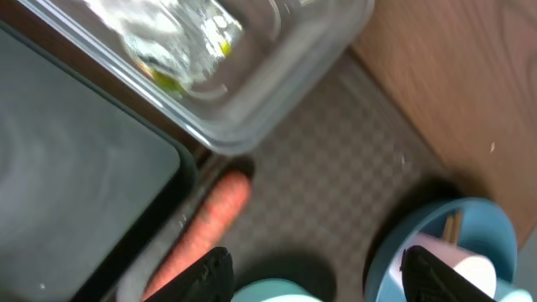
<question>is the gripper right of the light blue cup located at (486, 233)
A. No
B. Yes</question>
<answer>A</answer>
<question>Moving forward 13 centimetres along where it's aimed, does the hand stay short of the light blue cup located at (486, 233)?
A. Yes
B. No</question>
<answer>A</answer>
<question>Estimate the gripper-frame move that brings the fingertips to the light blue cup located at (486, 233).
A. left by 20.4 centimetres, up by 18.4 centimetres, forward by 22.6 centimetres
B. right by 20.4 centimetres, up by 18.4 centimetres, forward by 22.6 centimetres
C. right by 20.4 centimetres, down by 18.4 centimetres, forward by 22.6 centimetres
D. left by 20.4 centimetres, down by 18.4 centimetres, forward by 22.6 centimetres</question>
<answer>C</answer>
